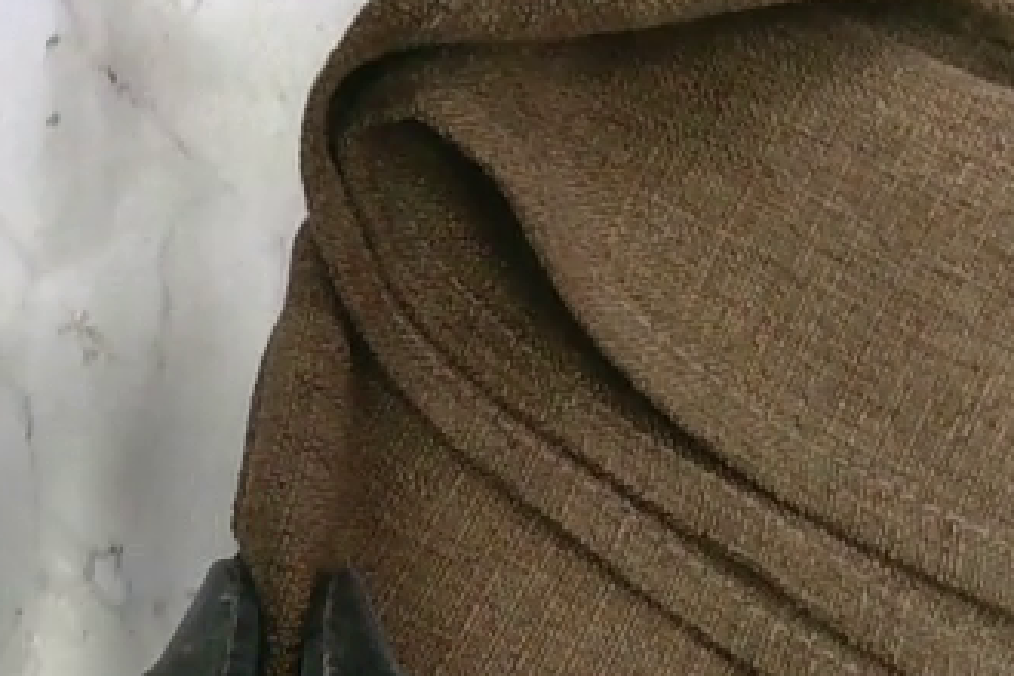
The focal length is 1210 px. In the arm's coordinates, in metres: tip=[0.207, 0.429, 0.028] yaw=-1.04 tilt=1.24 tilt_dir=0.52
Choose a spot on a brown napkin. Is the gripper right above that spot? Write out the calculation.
Brown napkin: at (788, 416)
Going straight down, the gripper lands at: (305, 626)
Error right in the picture: about 0.063 m
Error up in the picture: about 0.024 m
Picture right, in the arm's axes = (cos(yaw), sin(yaw)) = (cos(-1.04), sin(-1.04)) = (0.506, -0.862)
Picture up, in the arm's axes = (-sin(yaw), cos(yaw)) = (0.862, 0.506)
Move = error right * picture right + error up * picture up = 0.063 * (0.506, -0.862) + 0.024 * (0.862, 0.506) = (0.053, -0.042) m
Target = tip + move = (0.207, 0.429) + (0.053, -0.042) = (0.260, 0.387) m
Length of the move = sqrt(0.053^2 + (-0.042)^2) = 0.068 m
Lined up (within 0.02 m)? 0.068 >= 0.02, so no
